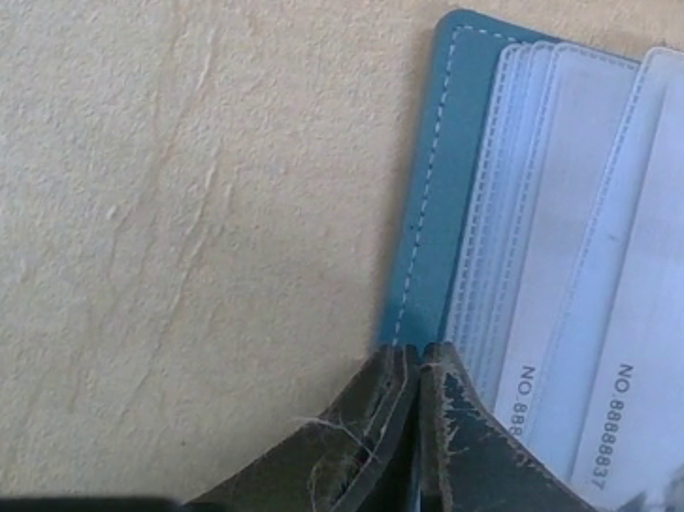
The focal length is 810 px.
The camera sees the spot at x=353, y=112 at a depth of 152 mm.
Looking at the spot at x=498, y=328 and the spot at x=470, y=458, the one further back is the spot at x=498, y=328.
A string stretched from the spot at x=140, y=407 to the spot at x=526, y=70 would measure 93 mm.
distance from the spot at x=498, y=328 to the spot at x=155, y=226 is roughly 64 mm
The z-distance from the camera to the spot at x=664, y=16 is 165 mm.
